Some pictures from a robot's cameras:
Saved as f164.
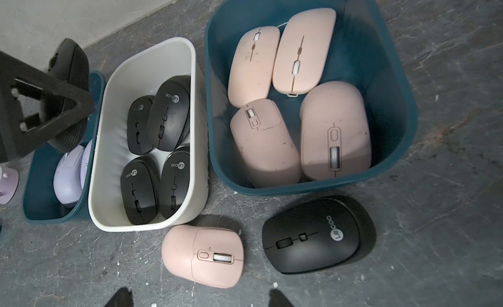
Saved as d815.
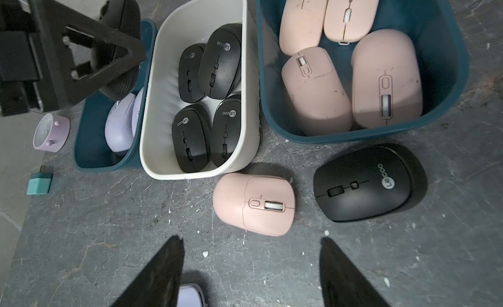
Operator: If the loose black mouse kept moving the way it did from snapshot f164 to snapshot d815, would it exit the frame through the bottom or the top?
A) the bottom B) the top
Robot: B
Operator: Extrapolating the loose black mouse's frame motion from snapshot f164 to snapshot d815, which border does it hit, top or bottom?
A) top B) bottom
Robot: A
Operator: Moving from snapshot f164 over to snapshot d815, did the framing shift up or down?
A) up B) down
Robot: B
